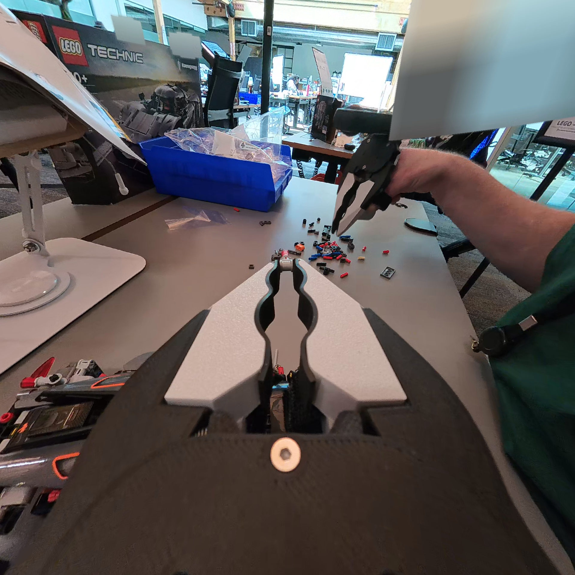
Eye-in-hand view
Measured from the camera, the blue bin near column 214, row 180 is 51.2 centimetres away.
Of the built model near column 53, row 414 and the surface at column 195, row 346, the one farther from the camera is the built model near column 53, row 414.
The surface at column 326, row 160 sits 167.8 centimetres from the camera.
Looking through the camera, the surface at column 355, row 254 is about 44.3 centimetres away.
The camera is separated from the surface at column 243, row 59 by 286.8 centimetres.
